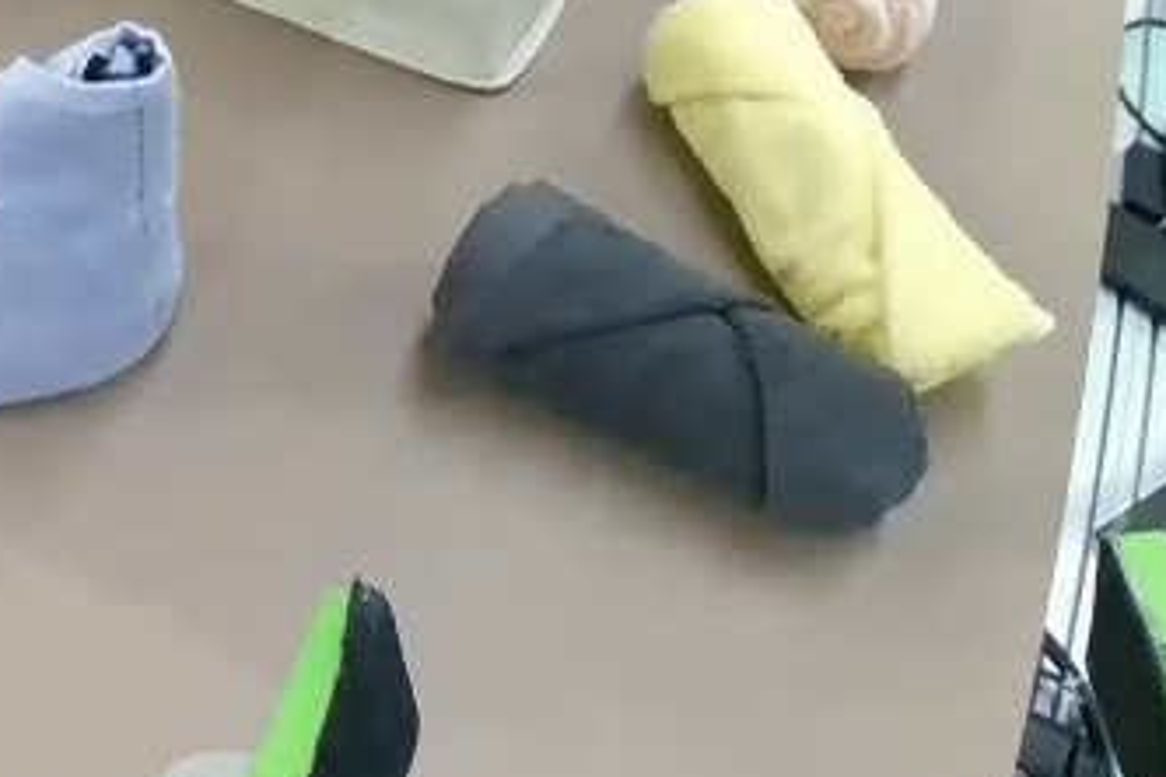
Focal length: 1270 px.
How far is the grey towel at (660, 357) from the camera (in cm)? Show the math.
Physical size ≈ 20.4 cm
Edge pixels: (457, 248), (908, 491)
Size in the image = √((908 − 457)² + (491 − 248)²) = 512 px
Distance from the camera = focal length × physical size ÷ size in the image = 1270 × 20.4 ÷ 512 = 50.6 cm
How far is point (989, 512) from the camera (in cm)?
56.7
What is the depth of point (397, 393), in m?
0.532
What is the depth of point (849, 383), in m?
0.498
